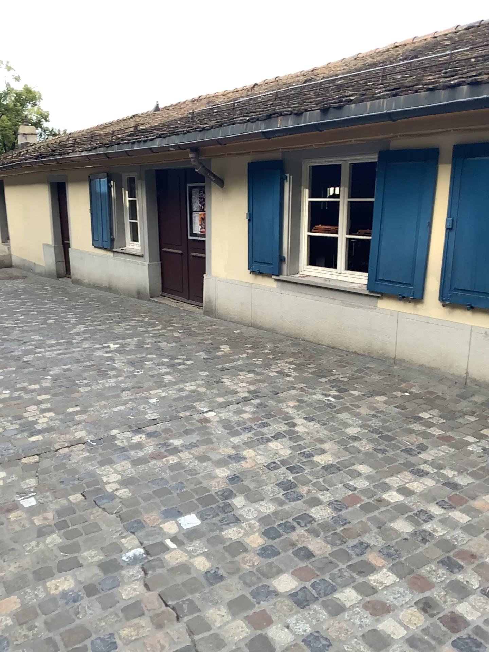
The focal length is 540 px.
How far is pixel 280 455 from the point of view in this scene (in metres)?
3.33

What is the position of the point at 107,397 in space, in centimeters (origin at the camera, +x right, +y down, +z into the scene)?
(-110, 63, 434)

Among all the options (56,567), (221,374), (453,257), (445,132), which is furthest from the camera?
(221,374)

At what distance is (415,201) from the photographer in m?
4.57

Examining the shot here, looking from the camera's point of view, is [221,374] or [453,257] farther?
[221,374]

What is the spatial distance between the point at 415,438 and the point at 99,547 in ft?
6.96

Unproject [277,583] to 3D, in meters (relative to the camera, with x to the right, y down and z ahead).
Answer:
(0.14, 1.10, 2.24)

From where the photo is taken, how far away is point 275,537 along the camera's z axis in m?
2.54

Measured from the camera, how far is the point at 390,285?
15.9 ft

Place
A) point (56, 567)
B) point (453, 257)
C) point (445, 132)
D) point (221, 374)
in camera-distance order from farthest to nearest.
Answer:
point (221, 374)
point (453, 257)
point (445, 132)
point (56, 567)

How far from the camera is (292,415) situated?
156 inches

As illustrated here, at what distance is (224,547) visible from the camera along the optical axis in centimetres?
247

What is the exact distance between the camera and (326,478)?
3064 millimetres

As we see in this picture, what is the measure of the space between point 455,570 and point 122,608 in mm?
1403

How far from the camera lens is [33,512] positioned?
8.93 feet

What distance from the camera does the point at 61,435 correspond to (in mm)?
3611

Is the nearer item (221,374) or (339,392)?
(339,392)

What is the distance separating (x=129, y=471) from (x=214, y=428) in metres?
0.77

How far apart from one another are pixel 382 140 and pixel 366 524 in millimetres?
3432

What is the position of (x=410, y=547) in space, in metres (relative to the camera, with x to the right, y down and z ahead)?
(0.76, 1.04, 2.47)

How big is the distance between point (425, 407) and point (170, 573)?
248 centimetres

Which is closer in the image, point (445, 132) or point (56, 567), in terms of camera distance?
point (56, 567)

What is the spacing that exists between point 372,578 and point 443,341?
2686 millimetres
